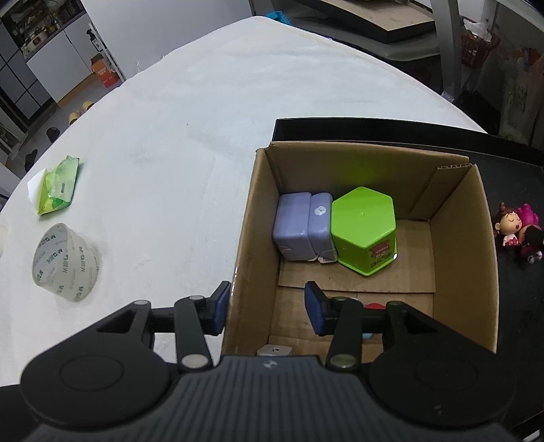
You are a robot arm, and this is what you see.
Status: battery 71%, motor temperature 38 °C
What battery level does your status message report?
71%
Which of the green packet at 60,185 and the point at 111,133 is the camera farther from?
the point at 111,133
Range to the cardboard box at 456,238?
0.147 m
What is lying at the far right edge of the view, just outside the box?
A small doll-like toy
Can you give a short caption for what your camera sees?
Gripper over an open cardboard box
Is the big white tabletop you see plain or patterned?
Plain
Estimate the distance between the camera and the green hexagonal container at 364,228.
0.160 m
How far is the cardboard box at 456,238 from the green packet at 60,185?
0.522 m
